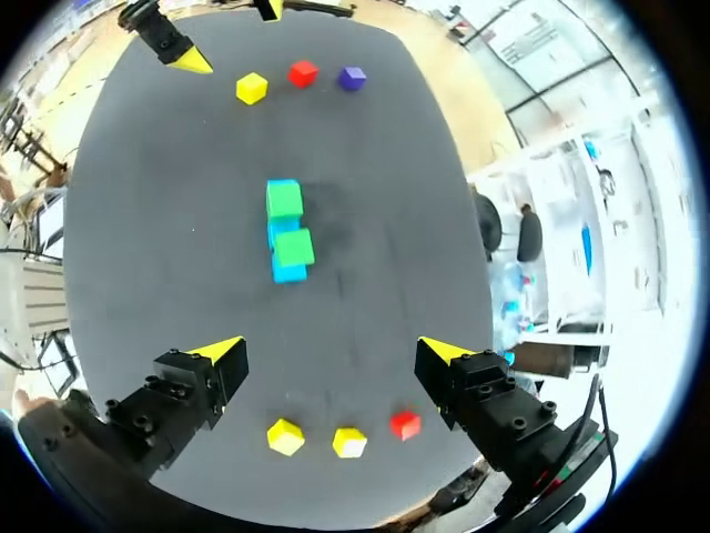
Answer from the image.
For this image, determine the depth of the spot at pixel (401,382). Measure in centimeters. From the viewpoint of this photo, the spot at pixel (401,382) is 29 centimeters away.
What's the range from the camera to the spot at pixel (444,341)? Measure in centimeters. Relative to the camera, the spot at pixel (444,341) sits at a depth of 32 centimeters.
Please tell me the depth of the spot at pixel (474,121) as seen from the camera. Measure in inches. The depth of the spot at pixel (474,121) is 68 inches.
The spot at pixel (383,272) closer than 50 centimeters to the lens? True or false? True.
